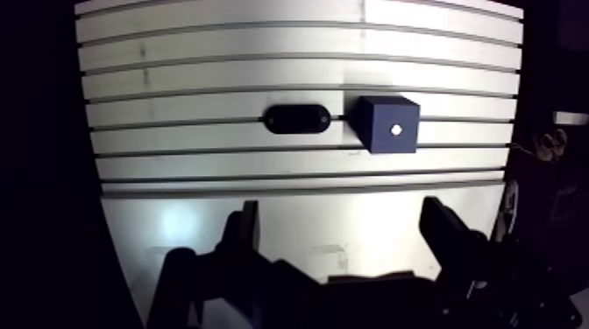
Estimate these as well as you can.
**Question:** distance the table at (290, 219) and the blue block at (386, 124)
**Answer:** about 239mm

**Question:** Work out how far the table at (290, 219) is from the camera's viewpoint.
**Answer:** about 590mm

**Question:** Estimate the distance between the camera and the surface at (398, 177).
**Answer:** about 579mm

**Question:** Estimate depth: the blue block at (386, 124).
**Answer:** about 467mm

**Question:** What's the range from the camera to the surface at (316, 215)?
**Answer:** about 590mm

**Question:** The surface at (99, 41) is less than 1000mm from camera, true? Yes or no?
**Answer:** yes

